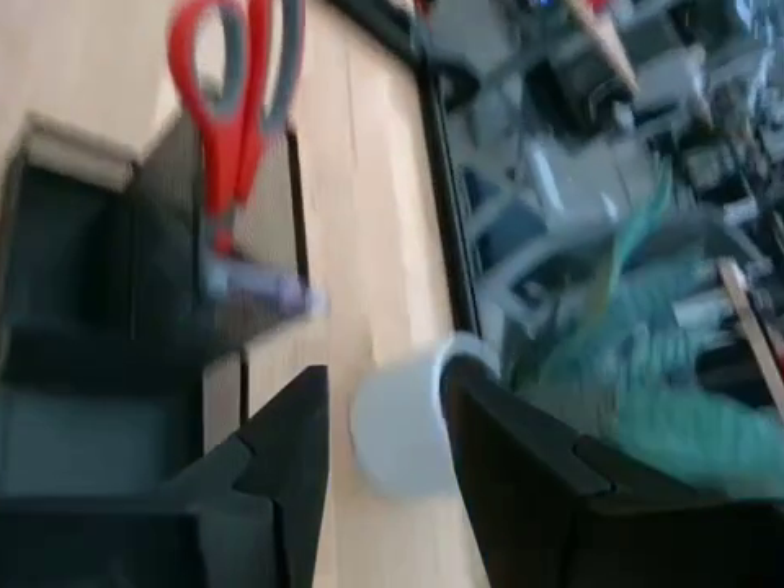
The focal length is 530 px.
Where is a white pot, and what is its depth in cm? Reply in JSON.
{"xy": [402, 448], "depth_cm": 32.1}
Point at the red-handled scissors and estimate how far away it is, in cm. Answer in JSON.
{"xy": [239, 124], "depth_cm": 21.7}
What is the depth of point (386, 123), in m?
0.530
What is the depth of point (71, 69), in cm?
30.1
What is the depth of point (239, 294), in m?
0.204
